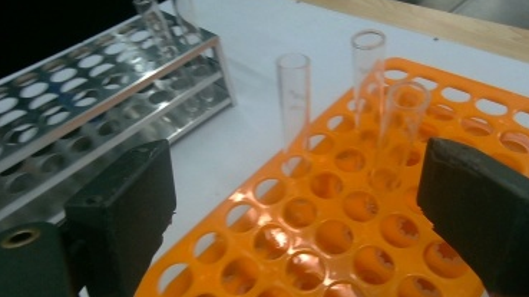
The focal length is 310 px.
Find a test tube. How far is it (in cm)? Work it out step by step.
Pixel: (293, 62)
Edges: (280, 104), (308, 104)
Span in the image = 308 − 280 = 28 px
Real span ≈ 1.4 cm
Depth = focal length × real span / span in the image = 310 × 1.4 / 28 = 15.5 cm
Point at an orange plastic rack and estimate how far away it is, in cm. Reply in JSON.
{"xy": [316, 254], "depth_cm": 15.0}
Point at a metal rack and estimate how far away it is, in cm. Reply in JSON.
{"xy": [111, 96], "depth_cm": 21.9}
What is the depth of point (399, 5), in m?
0.438
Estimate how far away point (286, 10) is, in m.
0.429
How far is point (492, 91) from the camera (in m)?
0.204
